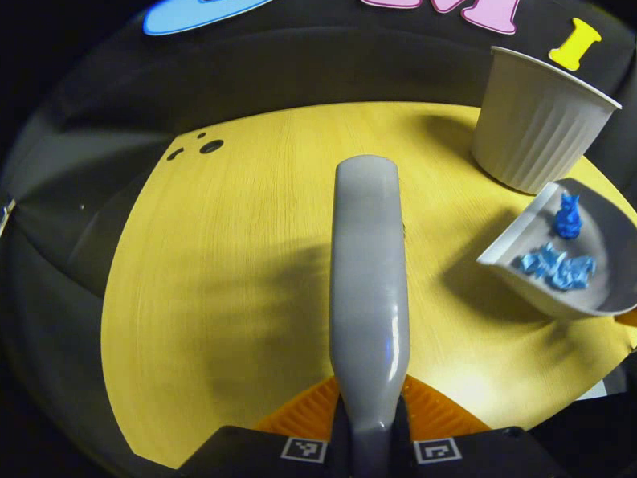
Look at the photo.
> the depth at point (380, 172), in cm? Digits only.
13.4
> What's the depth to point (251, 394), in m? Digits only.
0.155
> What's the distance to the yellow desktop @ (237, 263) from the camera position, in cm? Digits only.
22.4
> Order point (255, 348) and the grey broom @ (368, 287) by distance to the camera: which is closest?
grey broom @ (368, 287)
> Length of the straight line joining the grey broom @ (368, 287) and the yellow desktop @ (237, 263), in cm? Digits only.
15.1
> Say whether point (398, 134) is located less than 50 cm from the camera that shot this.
Yes
